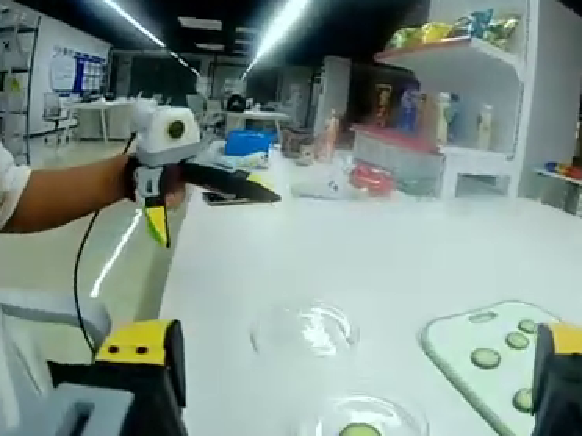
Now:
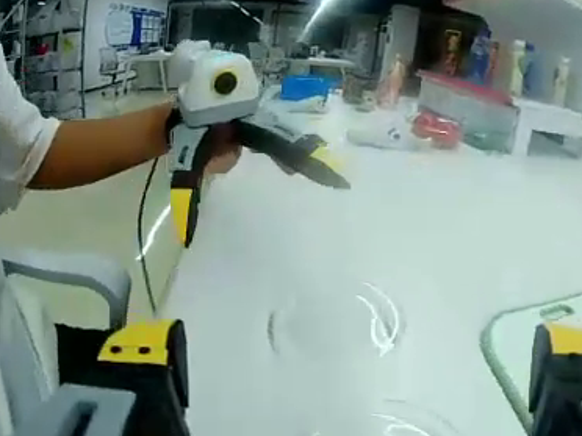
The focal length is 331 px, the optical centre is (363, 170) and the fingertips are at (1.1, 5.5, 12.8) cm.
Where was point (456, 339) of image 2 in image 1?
[400, 339]
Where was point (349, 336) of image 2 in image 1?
[316, 339]
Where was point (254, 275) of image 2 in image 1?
[229, 297]
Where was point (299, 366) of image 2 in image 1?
[279, 365]
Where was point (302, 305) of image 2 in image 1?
[274, 318]
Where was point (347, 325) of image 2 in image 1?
[312, 331]
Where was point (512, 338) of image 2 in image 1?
[447, 337]
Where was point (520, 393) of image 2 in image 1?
[460, 376]
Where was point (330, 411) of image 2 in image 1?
[310, 393]
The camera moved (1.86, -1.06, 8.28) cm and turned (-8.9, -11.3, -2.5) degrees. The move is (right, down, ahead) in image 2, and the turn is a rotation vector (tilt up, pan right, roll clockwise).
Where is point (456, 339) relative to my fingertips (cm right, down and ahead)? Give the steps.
In image 1: (400, 339)
Lens distortion: large, but it has little effect on this depth
Corrected for the turn = (400, 339) rotated by (8.9, 11.3, 2.5) degrees = (458, 286)
Parallax in y = 286 − 339 = -53 px
Pixels from centre = 286 − 170 = 116 px
Depth = (focal length × move down − pixels from centre × move ahead) / parallax = (331 × (-1.06) − 116 × 8.28) / (-53) = (-350.86 − 960.48) / (-53) = -1311.34 / (-53) = 24.7 cm
Right of the camera ≈ 7.9 cm
Down from the camera ≈ 14.4 cm
From the fingertips = (right, down, depth) − fingertips = (7.9, 14.4, 24.7) − (1.1, 5.5, 12.8) = (6.8, 8.9, 11.9) cm
Would the fingertips close on that exact spot? no
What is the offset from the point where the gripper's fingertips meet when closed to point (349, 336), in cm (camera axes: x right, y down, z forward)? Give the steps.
In image 1: (316, 339)
Lens distortion: too large to triangulate
Depth ≈ 24.1 cm
Right of the camera ≈ -1.1 cm
Down from the camera ≈ 13.3 cm
From the fingertips = (right, down, depth) − fingertips = (-1.1, 13.3, 24.1) − (1.1, 5.5, 12.8) = (-2.2, 7.8, 11.3) cm
Would the fingertips close on that exact spot? no
